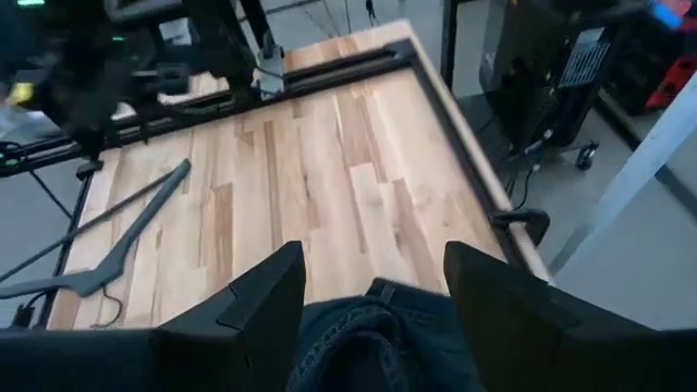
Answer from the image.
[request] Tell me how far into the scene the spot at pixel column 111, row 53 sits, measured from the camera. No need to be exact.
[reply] 36 centimeters
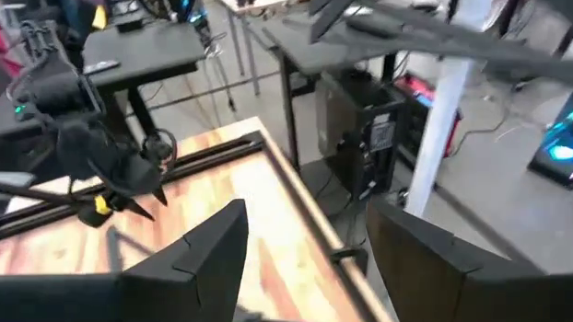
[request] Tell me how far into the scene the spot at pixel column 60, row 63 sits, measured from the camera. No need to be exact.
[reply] 45 centimeters
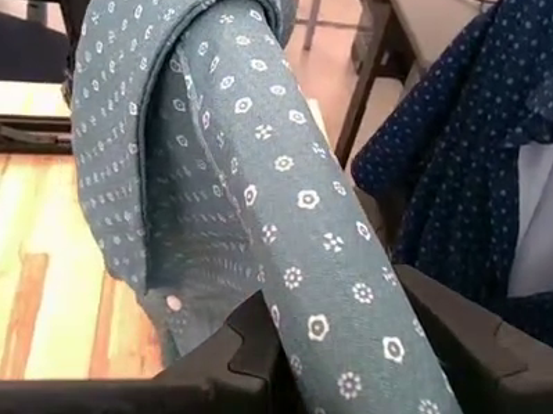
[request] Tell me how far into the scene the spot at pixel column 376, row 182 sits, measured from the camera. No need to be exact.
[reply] 61 centimeters
